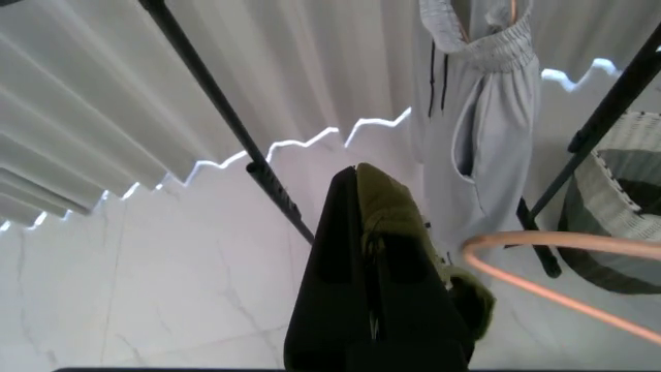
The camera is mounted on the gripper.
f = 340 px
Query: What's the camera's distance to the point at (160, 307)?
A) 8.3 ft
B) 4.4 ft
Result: B
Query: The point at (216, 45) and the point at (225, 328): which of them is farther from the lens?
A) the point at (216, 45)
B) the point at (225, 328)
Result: B
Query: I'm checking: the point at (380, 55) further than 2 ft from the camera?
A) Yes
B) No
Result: A
